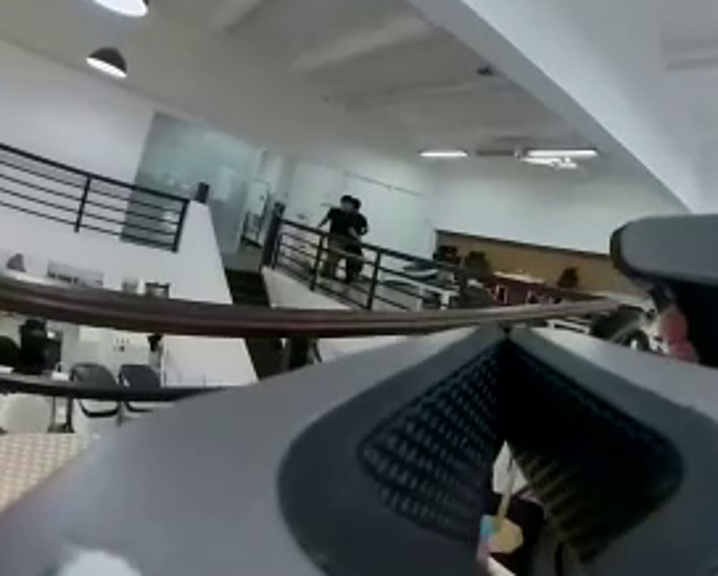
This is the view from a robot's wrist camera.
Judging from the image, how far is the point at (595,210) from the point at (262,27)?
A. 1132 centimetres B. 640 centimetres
B
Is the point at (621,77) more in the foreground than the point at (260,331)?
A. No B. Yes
A
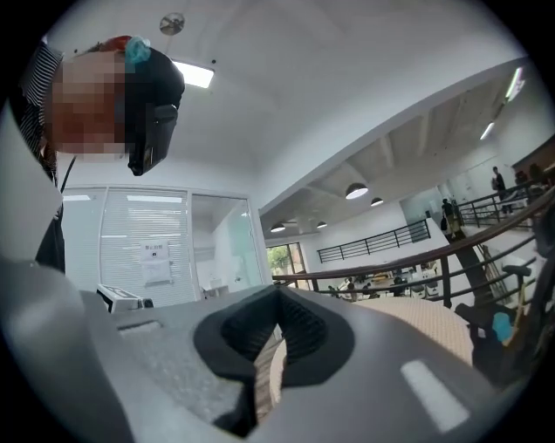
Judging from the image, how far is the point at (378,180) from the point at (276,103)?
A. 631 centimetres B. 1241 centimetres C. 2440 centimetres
A
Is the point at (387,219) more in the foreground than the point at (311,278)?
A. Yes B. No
B
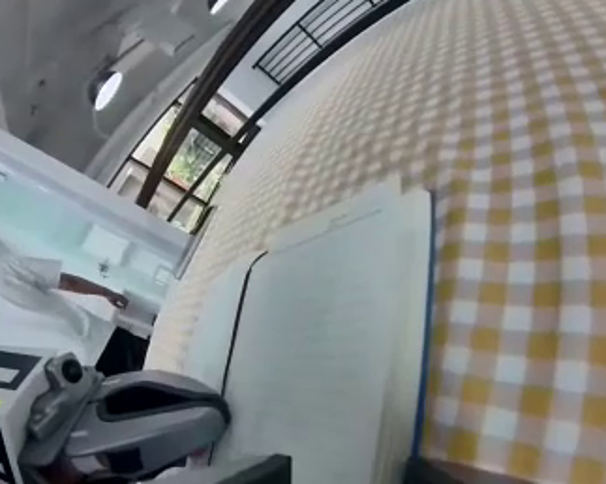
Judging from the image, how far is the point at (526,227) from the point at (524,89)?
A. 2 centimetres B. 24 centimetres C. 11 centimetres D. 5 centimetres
C
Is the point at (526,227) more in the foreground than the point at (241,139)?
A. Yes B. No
A
